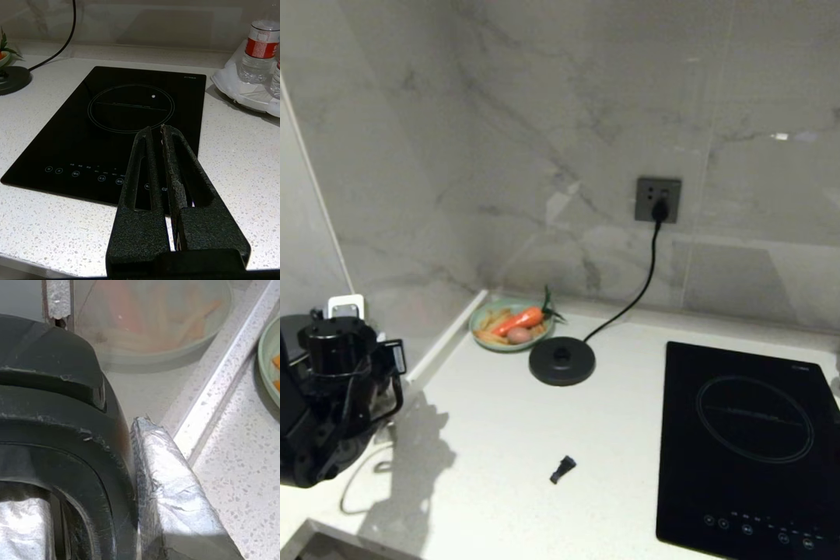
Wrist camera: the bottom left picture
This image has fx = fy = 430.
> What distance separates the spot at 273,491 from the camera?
33.4 cm.
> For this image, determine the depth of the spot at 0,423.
8.0 cm.
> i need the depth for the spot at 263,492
33.3 cm.
